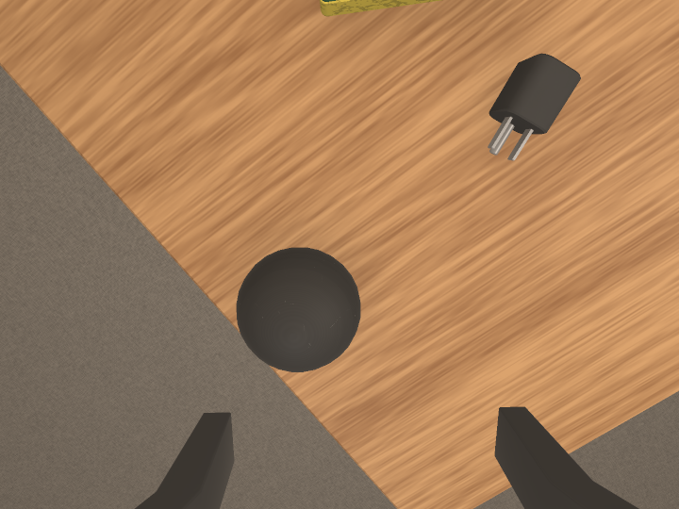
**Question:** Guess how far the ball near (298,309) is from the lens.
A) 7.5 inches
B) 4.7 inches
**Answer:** A) 7.5 inches

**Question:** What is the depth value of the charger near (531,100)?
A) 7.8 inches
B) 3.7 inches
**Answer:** A) 7.8 inches

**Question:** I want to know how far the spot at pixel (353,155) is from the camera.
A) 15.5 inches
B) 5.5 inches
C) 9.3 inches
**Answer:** C) 9.3 inches

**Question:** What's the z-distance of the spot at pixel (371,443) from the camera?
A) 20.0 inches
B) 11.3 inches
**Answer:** B) 11.3 inches

